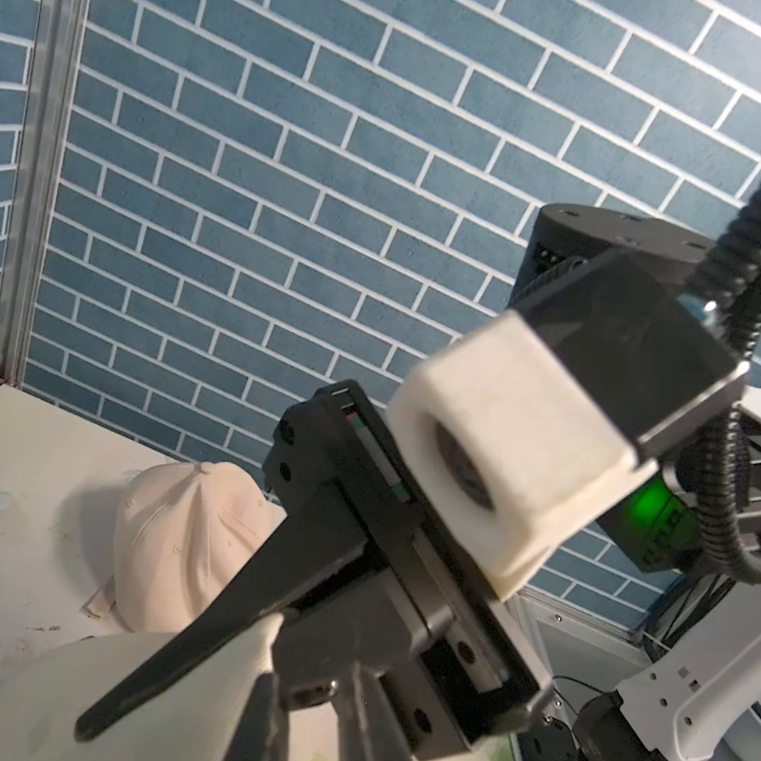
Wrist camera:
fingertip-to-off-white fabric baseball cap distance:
42.6 cm
